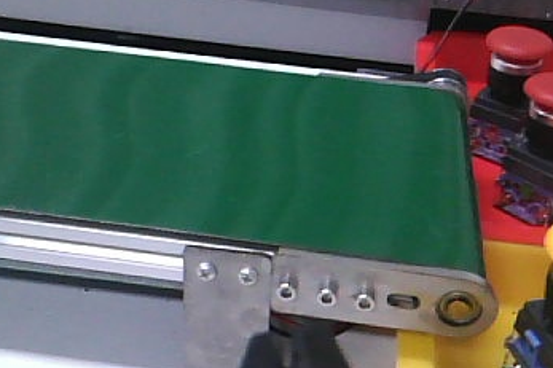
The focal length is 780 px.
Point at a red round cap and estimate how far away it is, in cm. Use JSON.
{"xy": [517, 43], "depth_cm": 44.0}
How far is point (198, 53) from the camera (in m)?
0.61
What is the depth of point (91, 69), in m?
0.40
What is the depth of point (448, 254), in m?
0.29
